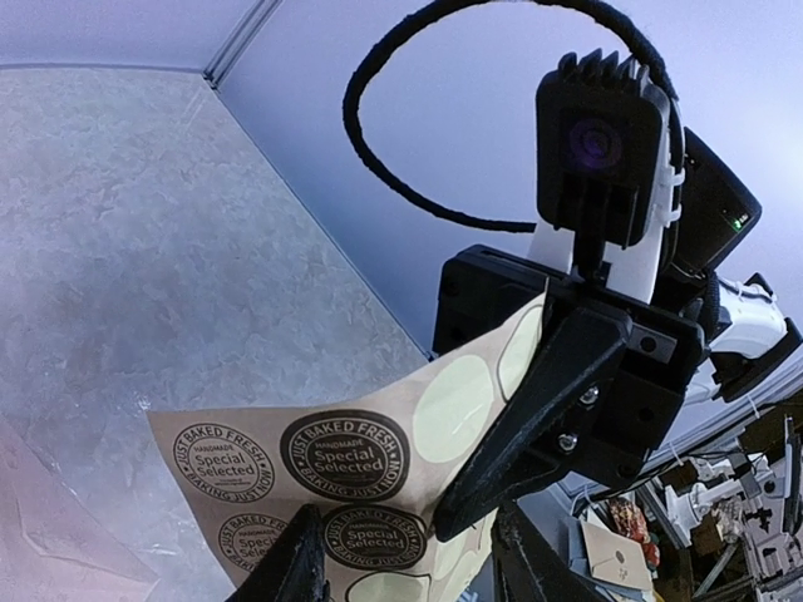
After turning this image a quarter turn counterclockwise, is the small round tan sticker near (218, 458) below or above the envelope near (59, 557)?
Above
In a frame centered on the envelope near (59, 557) with image x pointing right, is the x coordinate of the small round tan sticker near (218, 458) positive or negative?
Positive
